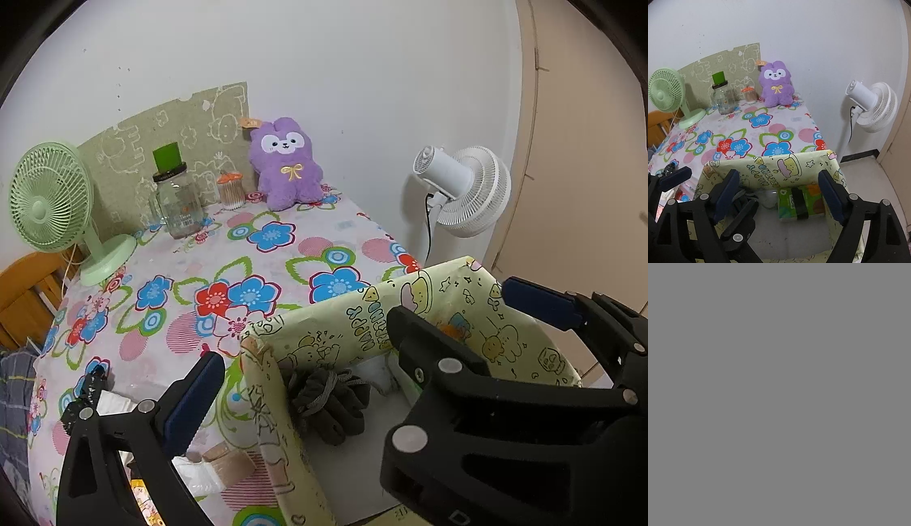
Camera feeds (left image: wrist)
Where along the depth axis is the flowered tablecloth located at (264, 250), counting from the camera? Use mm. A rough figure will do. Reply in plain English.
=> Close to 376 millimetres.
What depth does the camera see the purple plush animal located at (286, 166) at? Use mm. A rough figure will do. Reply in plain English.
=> I'd estimate 443 millimetres.
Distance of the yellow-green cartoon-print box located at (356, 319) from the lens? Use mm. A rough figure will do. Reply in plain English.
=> I'd estimate 170 millimetres.
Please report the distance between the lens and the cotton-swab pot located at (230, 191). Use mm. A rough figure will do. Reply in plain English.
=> About 472 millimetres from the camera.
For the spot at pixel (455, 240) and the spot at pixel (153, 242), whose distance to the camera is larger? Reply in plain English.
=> The spot at pixel (455, 240).
